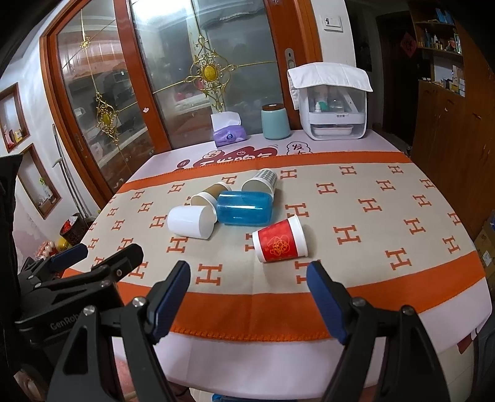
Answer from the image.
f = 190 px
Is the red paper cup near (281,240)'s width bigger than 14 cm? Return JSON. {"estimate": false}
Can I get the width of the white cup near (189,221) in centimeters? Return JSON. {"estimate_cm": 6.4}
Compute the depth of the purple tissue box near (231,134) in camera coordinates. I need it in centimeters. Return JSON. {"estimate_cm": 72.9}
